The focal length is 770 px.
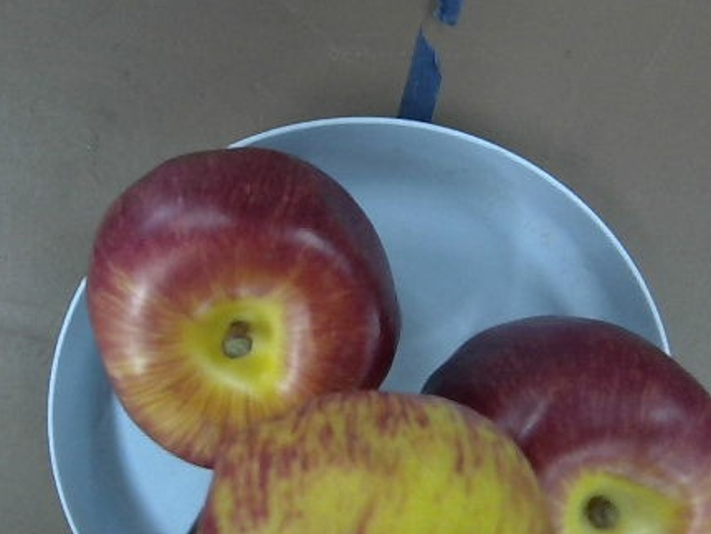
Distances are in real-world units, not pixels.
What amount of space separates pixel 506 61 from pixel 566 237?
5.4cm

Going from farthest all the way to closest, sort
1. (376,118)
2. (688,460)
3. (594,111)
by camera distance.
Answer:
(594,111) > (376,118) > (688,460)

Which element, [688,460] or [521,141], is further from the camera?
[521,141]

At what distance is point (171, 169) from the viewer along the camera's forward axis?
174 mm

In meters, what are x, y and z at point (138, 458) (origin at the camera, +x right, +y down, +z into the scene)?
(-0.067, 0.059, 0.233)

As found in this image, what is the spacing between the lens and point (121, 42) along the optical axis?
0.221 m

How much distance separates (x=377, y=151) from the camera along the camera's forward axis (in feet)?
0.701

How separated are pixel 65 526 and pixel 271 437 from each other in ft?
0.497

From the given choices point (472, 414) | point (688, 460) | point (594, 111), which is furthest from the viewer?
point (594, 111)

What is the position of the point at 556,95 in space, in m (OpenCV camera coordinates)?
(0.059, -0.050, 0.229)

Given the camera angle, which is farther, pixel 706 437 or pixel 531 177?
pixel 531 177

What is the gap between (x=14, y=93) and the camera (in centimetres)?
22.2

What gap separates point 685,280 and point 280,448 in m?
0.161

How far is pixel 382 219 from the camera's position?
8.94 inches

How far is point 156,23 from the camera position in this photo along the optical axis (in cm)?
22.1

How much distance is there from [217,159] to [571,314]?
11.7 centimetres

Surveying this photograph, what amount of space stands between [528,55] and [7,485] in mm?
212

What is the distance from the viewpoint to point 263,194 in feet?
0.555

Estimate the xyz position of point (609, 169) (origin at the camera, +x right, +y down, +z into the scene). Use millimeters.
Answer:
(75, -29, 234)

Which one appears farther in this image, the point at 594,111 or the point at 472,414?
the point at 594,111

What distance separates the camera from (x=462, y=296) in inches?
9.16

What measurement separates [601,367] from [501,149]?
0.064m

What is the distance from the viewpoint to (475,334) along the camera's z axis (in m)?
0.218
